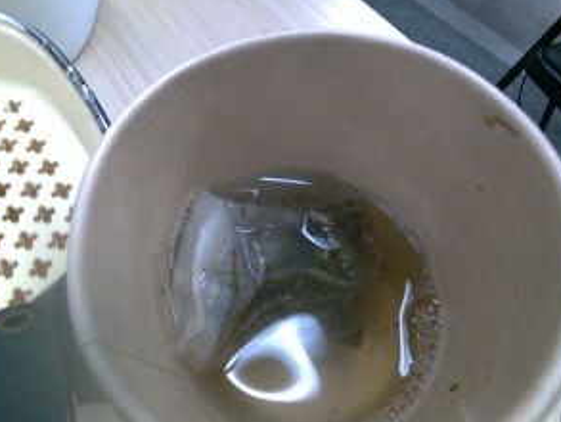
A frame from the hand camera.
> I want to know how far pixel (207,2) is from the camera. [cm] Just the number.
37.9
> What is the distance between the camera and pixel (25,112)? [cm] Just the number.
16.6
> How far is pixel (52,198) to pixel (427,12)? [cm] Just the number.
164.0
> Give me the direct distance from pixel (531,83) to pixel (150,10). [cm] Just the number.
133.5
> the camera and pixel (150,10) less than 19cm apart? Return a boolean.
false
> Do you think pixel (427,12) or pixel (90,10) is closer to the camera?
pixel (90,10)
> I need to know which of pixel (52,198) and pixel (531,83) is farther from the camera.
pixel (531,83)
